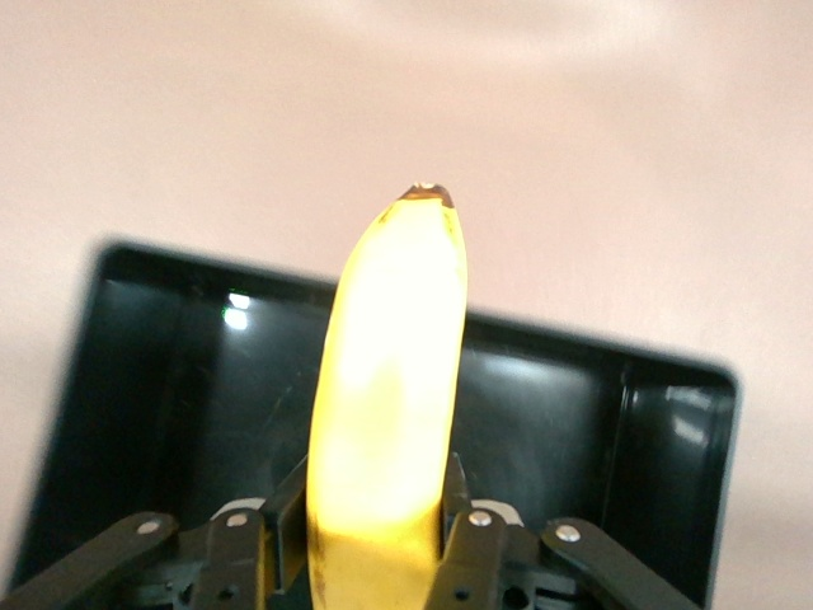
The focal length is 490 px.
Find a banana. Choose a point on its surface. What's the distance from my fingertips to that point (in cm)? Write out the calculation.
Where the fingertips would meet: pixel (379, 496), depth: about 16.4 cm
Banana: pixel (388, 393), depth: about 12.0 cm
Forward = object depth - fingertip depth = 12.0 - 16.4 = -4.4 cm
Right of the fingertips: about 0.5 cm
Down from the fingertips: about -4.2 cm
Total distance = sqrt(forward^2 + right^2 + down^2) = sqrt((-4.4)^2 + 0.5^2 + (-4.2)^2) = 6.1 cm
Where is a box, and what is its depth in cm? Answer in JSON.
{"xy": [151, 380], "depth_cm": 30.6}
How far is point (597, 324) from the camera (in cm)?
33.6
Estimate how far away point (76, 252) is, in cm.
33.0
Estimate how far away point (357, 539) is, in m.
0.119
